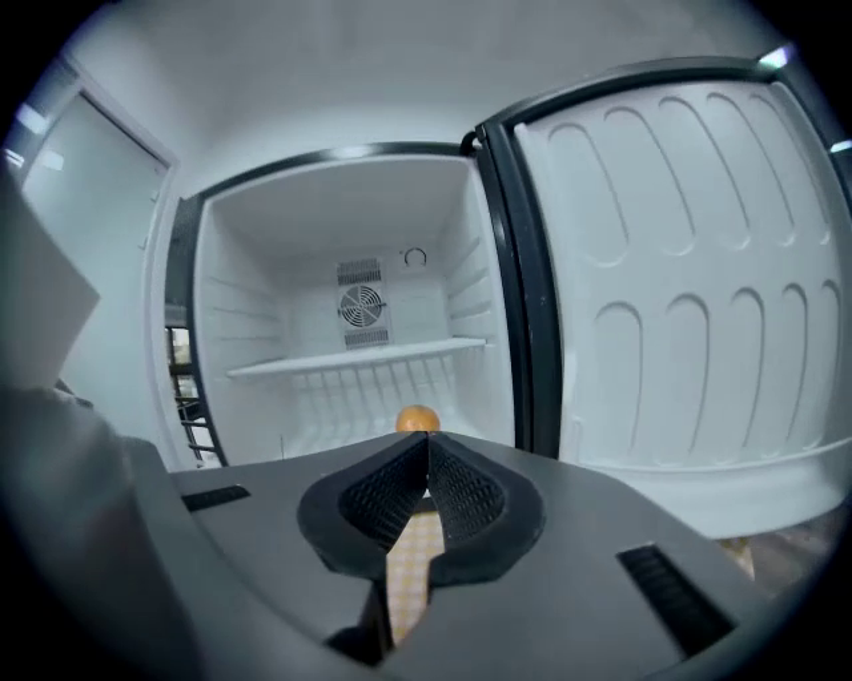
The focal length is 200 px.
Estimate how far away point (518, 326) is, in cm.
19.2
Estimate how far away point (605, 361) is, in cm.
13.6
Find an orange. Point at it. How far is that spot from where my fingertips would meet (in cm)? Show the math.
Where the fingertips would meet: at (414, 430), depth ≈ 10.7 cm
Orange: at (416, 419), depth ≈ 27.7 cm
Ahead = object depth - fingertip depth = 27.7 - 10.7 = 17.0 cm
Right of the fingertips ≈ -0.9 cm
Down from the fingertips ≈ 6.9 cm
Distance = √(ahead² + right² + down²) = √(17.0² + (-0.9)² + 6.9²) = 18.4 cm
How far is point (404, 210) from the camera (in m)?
0.294
